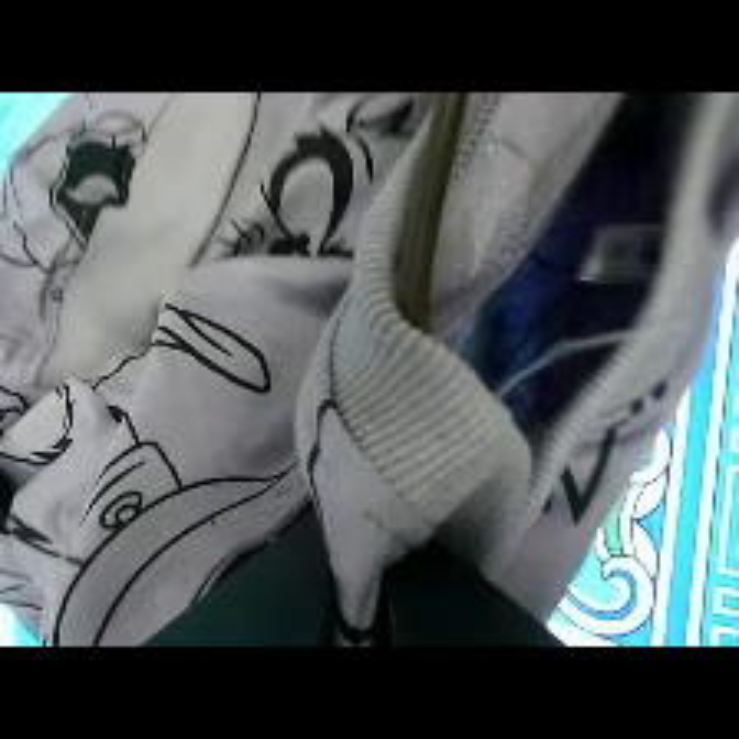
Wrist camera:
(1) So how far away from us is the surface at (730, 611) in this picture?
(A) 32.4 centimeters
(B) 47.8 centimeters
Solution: (A) 32.4 centimeters
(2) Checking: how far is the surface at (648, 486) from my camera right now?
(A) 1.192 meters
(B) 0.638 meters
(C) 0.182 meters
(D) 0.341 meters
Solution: (D) 0.341 meters
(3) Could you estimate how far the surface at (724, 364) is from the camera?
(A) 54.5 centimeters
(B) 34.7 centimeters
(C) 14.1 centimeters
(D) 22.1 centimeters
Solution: (B) 34.7 centimeters
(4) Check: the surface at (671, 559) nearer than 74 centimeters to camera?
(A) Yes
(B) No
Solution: (A) Yes
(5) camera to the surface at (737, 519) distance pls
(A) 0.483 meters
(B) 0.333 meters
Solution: (B) 0.333 meters
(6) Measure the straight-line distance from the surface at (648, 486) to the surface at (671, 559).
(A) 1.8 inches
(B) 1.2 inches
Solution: (B) 1.2 inches
